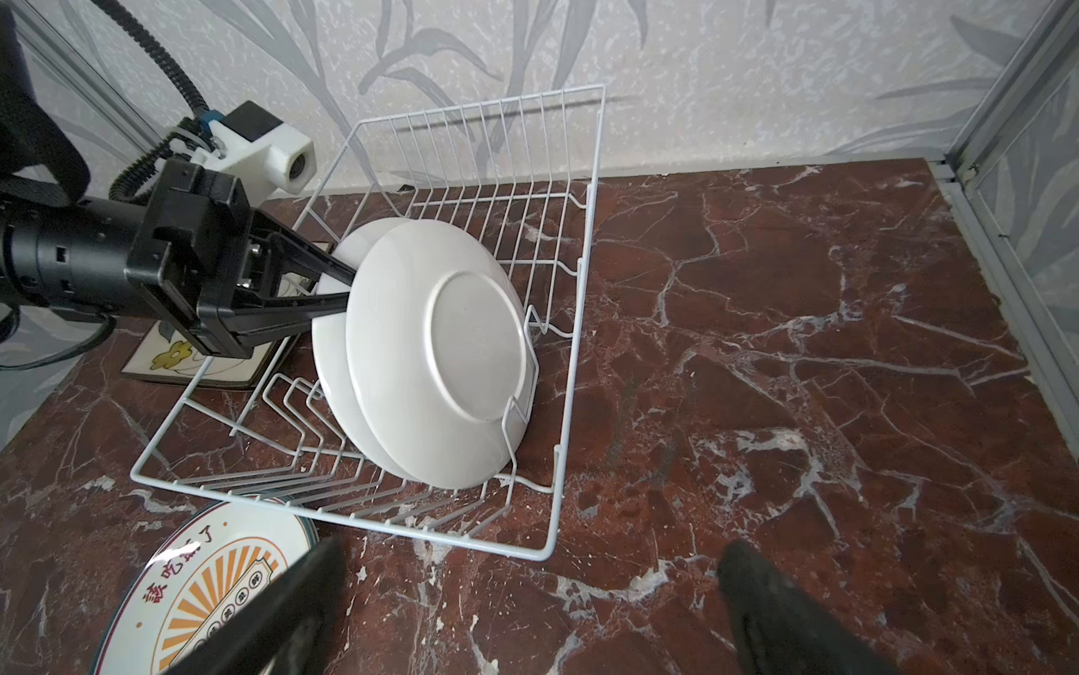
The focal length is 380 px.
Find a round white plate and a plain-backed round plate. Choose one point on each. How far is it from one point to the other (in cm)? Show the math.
Round white plate: pixel (237, 544), depth ≈ 35.0 cm
Plain-backed round plate: pixel (440, 355), depth ≈ 26.8 cm
Difference across the image ≈ 26.4 cm
Depth difference = 35.0 − 26.8 = 8.2 cm
Total distance = √(difference across the image² + depth difference²) = √(26.4² + 8.2²) = 27.6 cm
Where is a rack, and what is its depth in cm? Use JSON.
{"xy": [496, 165], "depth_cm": 59.0}
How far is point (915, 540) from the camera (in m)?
0.263
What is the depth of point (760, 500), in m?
0.294
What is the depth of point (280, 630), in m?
0.071
